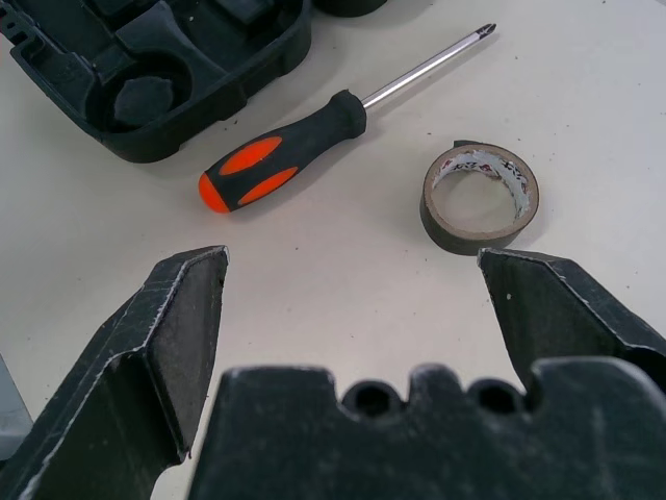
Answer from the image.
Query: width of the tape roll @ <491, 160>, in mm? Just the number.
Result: 56
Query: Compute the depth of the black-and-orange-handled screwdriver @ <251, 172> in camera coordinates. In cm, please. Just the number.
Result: 19.7
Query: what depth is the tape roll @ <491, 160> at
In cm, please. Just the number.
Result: 20.2
